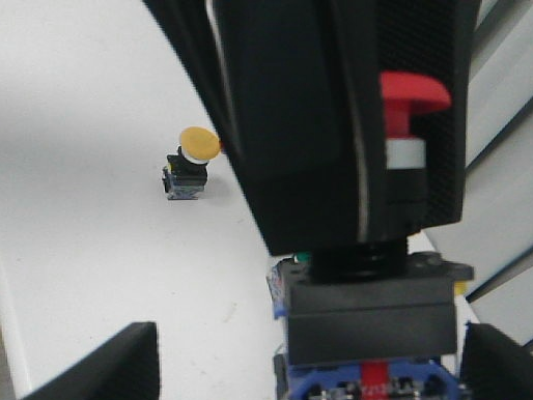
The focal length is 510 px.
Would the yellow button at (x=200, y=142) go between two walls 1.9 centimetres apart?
Nope.
